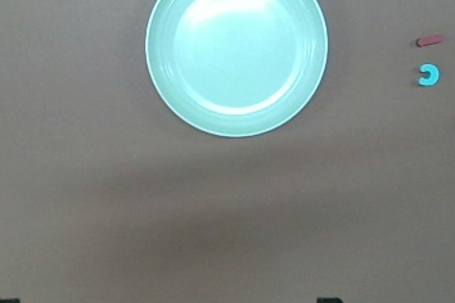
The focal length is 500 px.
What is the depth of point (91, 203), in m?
0.594
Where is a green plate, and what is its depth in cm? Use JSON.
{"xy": [237, 31], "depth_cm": 55.5}
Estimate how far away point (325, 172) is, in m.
0.585
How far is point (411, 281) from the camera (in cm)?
60.4
